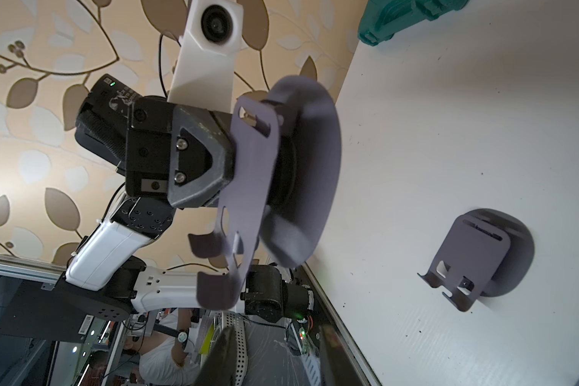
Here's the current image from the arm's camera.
- TCP centering move for the hooked plate at (252, 179): Left by 0 inches and up by 2 inches.
